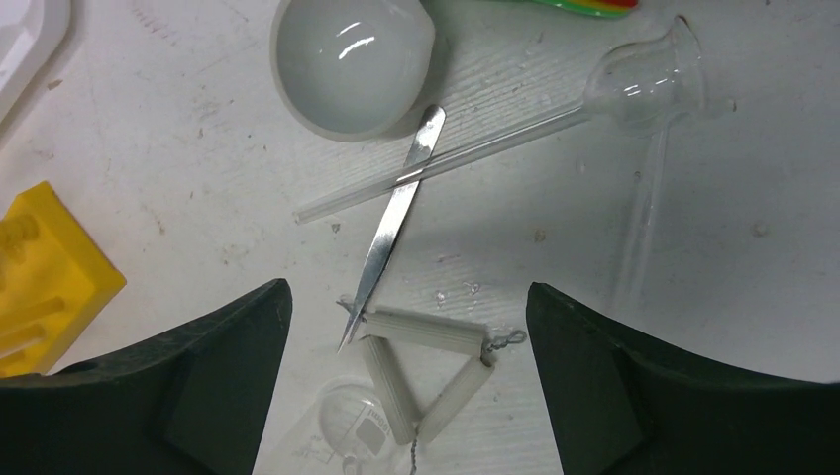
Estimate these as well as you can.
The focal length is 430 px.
Is the gripper more to the left than the yellow holed rack at (62, 281) is? Write 1 for yes and 0 for no. 0
How much does the wrist need to advance for the fingertips to be even with the yellow holed rack at (62, 281)? ~6 centimetres
